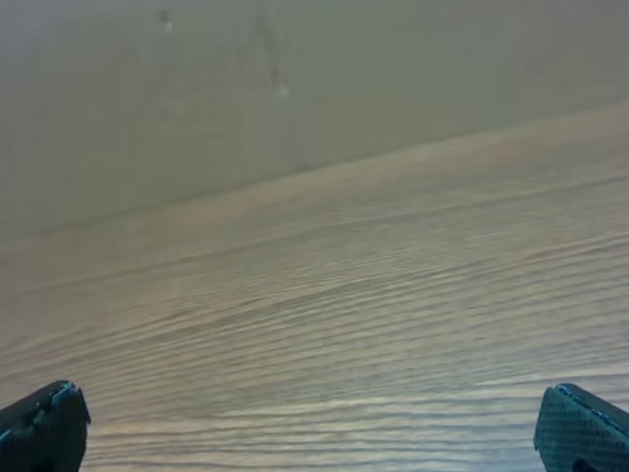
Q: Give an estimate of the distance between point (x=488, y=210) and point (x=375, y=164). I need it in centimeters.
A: Around 18.6 centimeters, point to point.
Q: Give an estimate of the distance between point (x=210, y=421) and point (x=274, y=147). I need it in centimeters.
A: Around 38.2 centimeters, point to point.
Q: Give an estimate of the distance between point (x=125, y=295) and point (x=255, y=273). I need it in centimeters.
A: Around 14.8 centimeters, point to point.
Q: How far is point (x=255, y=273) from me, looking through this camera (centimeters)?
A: Looks like 47.5 centimeters.
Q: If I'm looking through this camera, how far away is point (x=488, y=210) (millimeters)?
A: Maybe 450 millimeters.
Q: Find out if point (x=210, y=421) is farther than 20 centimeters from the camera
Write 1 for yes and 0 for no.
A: 1
